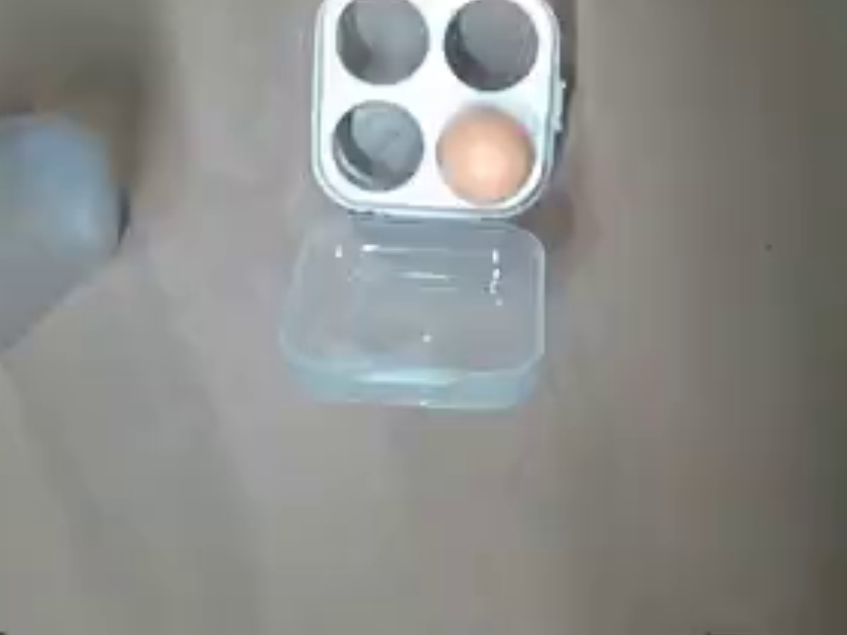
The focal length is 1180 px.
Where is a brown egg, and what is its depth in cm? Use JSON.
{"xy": [485, 149], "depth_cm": 49.6}
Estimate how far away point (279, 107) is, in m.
0.545
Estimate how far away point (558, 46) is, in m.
0.502
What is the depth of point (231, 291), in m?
0.569
